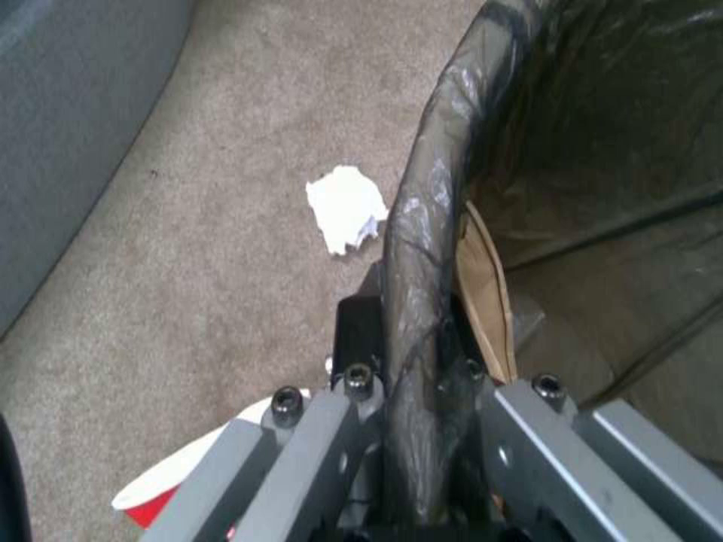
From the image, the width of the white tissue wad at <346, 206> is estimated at 9.2 centimeters.
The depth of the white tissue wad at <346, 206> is 49.5 centimeters.
